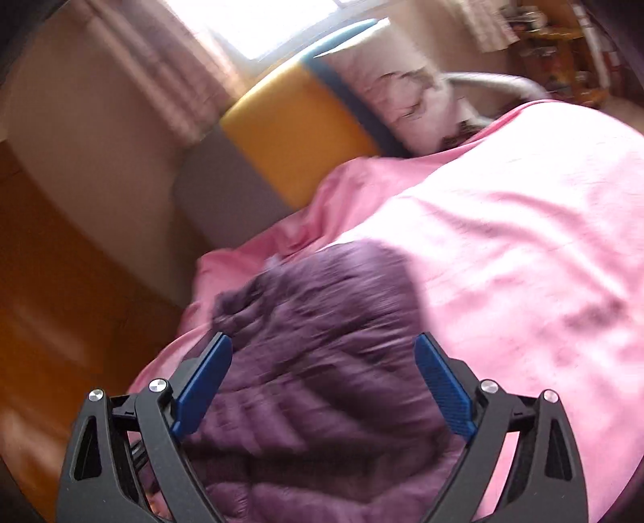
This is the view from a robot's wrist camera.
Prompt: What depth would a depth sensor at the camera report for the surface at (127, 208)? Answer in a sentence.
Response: The range from the camera to the surface at (127, 208) is 109.2 centimeters.

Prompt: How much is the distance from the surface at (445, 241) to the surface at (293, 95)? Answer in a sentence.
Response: The surface at (293, 95) lies at a distance from the surface at (445, 241) of about 79.0 centimeters.

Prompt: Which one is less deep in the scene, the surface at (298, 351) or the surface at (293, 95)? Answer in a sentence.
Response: Of the surface at (298, 351) and the surface at (293, 95), the lower depth value goes to the surface at (298, 351).

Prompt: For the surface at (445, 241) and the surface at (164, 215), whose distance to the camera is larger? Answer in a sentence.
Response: In this photo, of the surface at (445, 241) and the surface at (164, 215), the more distant one is the surface at (164, 215).

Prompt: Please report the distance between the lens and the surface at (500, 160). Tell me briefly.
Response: The surface at (500, 160) sits 25.6 centimeters from the camera.

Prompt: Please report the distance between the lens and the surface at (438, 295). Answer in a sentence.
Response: The surface at (438, 295) appears at a camera distance of 23.1 centimeters.

